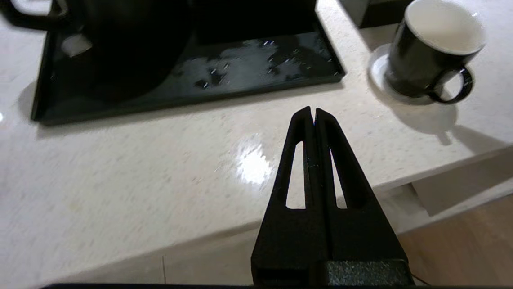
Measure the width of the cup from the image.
8.3 cm

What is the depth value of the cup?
36.2 cm

